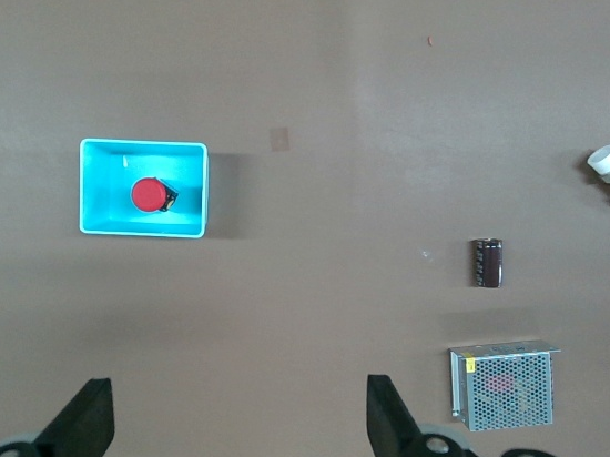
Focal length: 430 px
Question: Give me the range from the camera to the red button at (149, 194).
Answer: 0.481 meters

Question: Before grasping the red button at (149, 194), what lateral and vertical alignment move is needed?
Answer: 0.125 meters to the left, then 0.067 meters up

